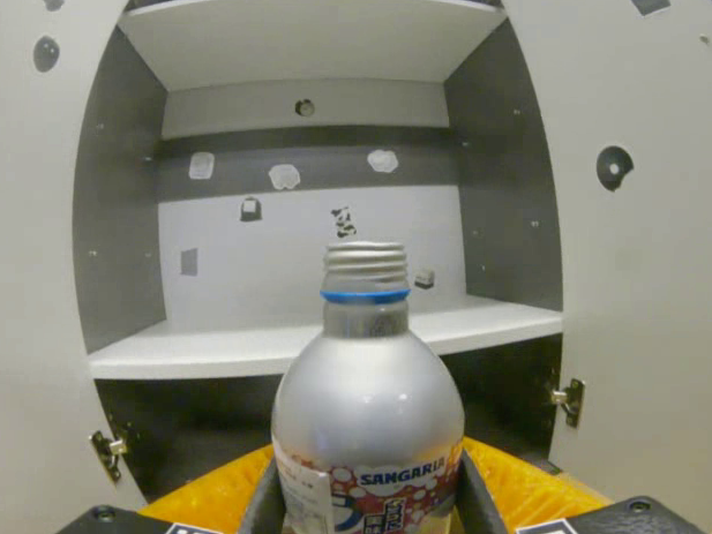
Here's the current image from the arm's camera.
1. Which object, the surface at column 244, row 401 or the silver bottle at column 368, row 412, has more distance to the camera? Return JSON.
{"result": "surface at column 244, row 401"}
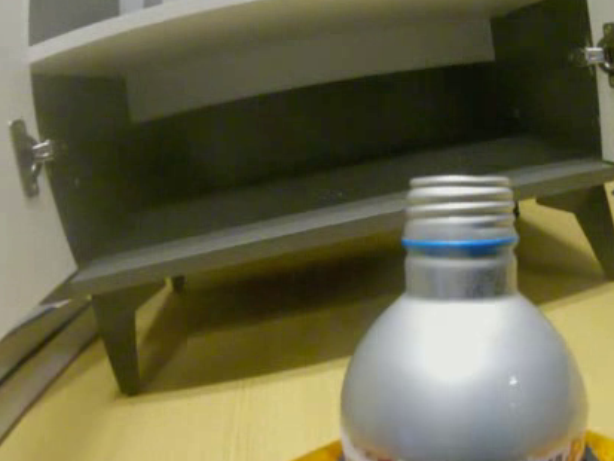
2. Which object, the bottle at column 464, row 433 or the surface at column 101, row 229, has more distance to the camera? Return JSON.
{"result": "surface at column 101, row 229"}
